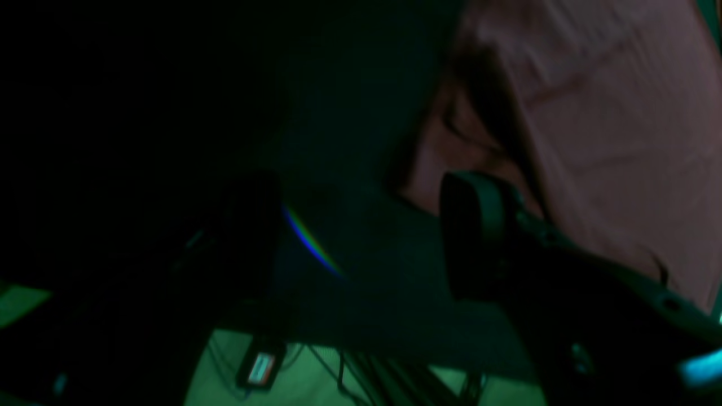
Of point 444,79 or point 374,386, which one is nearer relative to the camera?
point 444,79

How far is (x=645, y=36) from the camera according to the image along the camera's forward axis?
263mm

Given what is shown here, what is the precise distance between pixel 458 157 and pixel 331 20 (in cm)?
10.3

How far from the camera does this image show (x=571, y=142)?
0.779ft

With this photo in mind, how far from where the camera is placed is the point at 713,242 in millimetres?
391

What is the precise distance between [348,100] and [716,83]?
462 mm

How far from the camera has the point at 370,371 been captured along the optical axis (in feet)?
1.284

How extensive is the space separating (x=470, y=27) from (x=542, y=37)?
0.066 metres

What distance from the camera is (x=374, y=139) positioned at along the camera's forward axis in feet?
0.530

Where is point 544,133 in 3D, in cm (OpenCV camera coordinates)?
(12.8, -5.3, 22.1)

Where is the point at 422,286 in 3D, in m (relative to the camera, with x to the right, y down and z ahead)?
(0.034, 0.049, 0.189)

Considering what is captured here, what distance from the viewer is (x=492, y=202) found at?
0.078 metres

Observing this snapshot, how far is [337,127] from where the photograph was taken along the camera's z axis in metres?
0.152

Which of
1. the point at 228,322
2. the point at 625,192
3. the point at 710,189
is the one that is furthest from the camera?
the point at 710,189

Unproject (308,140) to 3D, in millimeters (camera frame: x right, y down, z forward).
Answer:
(-28, -31, 146)

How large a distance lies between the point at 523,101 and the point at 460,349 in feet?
0.575

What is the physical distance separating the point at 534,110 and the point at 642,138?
0.530 ft

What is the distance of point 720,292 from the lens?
16.08 inches

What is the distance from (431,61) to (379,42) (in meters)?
0.033

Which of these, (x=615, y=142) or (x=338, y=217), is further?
(x=615, y=142)

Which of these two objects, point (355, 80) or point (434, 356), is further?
point (434, 356)

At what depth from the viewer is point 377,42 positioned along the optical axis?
6.12 inches

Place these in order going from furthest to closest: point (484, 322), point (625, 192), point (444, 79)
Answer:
point (625, 192)
point (484, 322)
point (444, 79)
